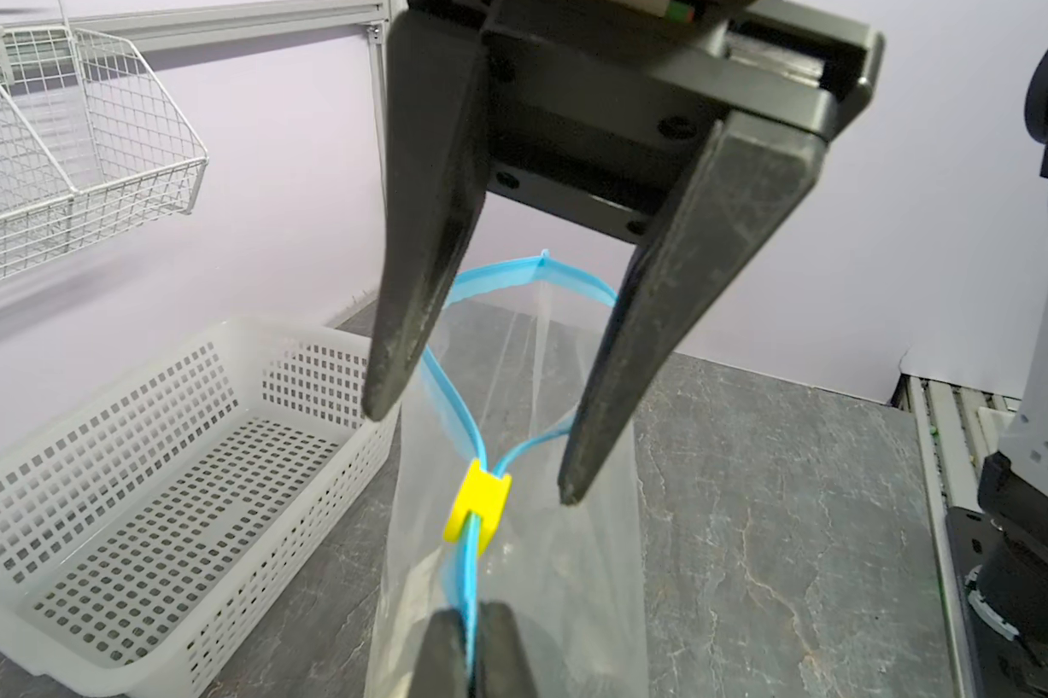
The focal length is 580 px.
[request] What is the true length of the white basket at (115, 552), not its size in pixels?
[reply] About 362 millimetres.
